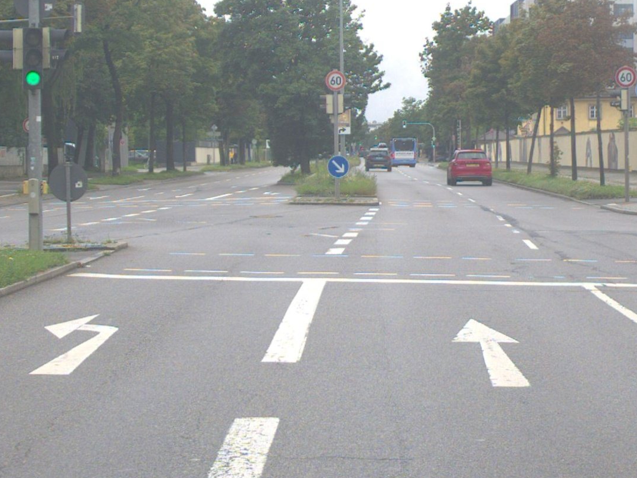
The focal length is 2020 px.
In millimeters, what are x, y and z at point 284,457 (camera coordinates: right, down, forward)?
(-163, 1055, 9881)

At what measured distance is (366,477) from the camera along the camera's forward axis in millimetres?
9454

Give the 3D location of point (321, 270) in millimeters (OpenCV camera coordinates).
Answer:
(35, 389, 25130)

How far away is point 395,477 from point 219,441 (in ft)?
4.37

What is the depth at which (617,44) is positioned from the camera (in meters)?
63.3

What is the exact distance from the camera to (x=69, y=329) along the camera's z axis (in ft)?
54.9

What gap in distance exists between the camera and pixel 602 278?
23996 millimetres

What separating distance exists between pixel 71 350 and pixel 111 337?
1285 millimetres

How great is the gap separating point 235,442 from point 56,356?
4285 millimetres

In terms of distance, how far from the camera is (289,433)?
426 inches

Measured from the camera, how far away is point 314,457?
995cm

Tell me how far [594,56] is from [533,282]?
1577 inches

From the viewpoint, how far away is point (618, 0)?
6251cm

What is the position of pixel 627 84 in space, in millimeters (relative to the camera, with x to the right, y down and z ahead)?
(10748, -5335, 70084)

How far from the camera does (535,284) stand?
2297 centimetres

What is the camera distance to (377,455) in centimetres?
1023

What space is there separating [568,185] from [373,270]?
4783 cm
